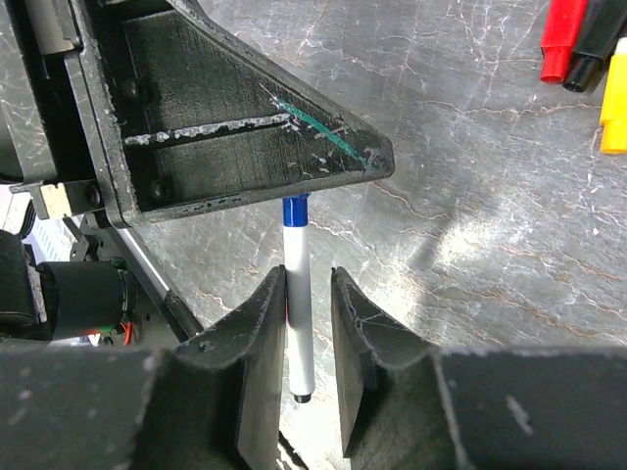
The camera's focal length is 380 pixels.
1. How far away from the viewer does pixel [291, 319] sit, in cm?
About 14.3 centimetres.
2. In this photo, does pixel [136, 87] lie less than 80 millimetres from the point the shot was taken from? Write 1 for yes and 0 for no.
0
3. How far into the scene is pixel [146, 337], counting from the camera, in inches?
About 12.2 inches.
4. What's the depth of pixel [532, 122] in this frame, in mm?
About 164 millimetres.
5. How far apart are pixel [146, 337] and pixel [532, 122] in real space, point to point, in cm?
About 30.2 centimetres.
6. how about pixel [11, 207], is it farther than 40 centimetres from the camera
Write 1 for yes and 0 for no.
1
